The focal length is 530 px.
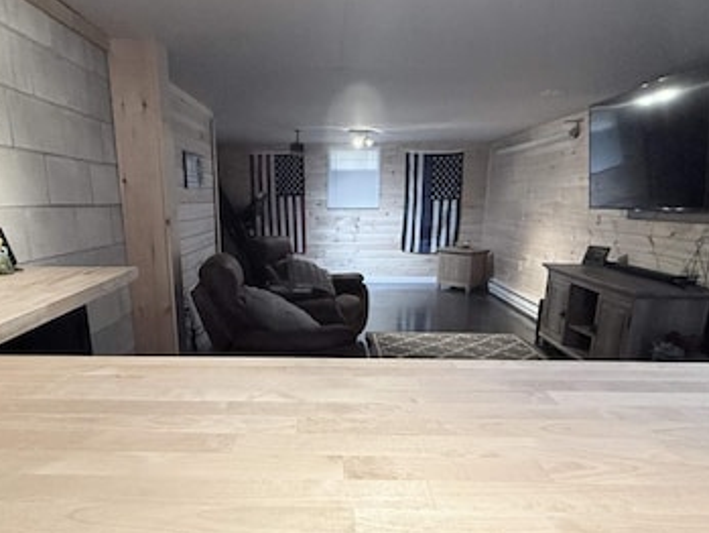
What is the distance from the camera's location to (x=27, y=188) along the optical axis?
237 cm

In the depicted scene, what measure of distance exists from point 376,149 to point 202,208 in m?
4.30

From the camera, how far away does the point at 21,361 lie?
994 millimetres

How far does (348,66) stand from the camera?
12.6 ft

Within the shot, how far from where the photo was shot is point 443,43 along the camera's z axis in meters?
3.37

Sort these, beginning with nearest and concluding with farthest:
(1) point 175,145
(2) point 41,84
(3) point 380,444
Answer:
(3) point 380,444
(2) point 41,84
(1) point 175,145

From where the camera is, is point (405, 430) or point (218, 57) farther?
point (218, 57)

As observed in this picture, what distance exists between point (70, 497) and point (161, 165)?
3.17 metres

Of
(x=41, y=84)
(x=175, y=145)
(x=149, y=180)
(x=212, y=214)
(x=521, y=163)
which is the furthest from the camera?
(x=521, y=163)

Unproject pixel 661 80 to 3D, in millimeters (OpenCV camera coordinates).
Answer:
(1949, -1141, 3833)

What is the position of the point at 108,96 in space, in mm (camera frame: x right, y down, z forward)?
(-1499, -988, 3257)

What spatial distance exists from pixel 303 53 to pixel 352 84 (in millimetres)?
955

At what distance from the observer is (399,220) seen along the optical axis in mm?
8989

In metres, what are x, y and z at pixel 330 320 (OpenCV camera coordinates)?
(-0.19, 0.42, 3.78)

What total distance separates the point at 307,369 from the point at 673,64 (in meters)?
3.95

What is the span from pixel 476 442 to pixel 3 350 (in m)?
1.85

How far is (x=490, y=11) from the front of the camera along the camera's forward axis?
2.84 metres

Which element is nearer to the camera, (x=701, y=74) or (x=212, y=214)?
(x=701, y=74)

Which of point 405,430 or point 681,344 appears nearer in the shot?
point 405,430

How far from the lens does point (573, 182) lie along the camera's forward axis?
5.99 meters

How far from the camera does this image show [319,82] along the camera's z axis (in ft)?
14.1

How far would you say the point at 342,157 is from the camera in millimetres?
8881

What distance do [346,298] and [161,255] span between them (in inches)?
60.0
